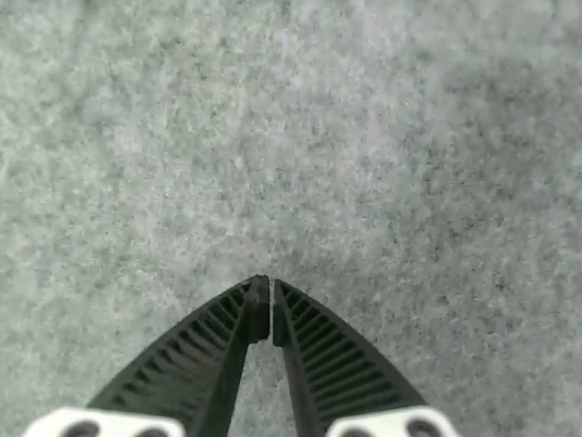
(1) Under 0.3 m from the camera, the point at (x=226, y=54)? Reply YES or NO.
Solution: YES.
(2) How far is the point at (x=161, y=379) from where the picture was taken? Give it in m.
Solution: 0.088 m.
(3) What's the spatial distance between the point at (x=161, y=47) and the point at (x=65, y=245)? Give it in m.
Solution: 0.072 m.
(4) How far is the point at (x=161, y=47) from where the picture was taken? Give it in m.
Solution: 0.142 m.
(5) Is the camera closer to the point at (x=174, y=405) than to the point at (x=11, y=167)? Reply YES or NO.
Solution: YES.
